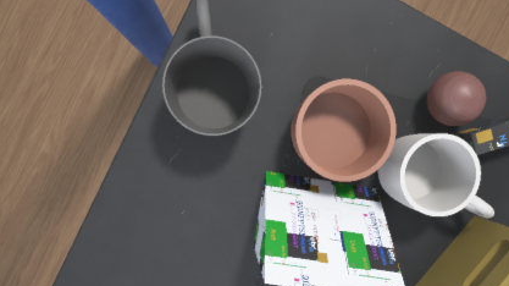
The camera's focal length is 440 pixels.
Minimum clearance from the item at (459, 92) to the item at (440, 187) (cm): 1.4
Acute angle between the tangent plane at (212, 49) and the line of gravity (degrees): 5
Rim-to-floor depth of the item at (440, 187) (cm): 5.7
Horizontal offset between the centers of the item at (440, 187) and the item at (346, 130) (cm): 8.8
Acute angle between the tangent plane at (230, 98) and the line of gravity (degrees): 90
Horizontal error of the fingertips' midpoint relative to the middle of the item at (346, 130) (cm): 12.1
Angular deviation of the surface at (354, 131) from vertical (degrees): 90
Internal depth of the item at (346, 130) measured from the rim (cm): 4.4
